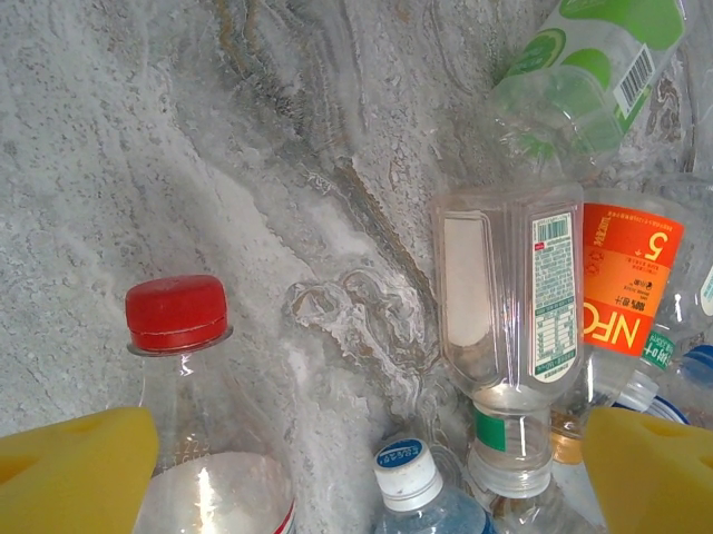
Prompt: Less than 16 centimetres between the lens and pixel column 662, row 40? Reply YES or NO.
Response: NO

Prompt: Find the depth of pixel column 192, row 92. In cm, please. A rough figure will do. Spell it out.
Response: Sixteen centimetres

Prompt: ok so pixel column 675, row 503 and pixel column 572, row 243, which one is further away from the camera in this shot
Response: Pixel column 572, row 243

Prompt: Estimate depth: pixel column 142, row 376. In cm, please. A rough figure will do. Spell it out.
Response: Seventeen centimetres

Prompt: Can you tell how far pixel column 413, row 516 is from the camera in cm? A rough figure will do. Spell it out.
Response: Twenty-one centimetres

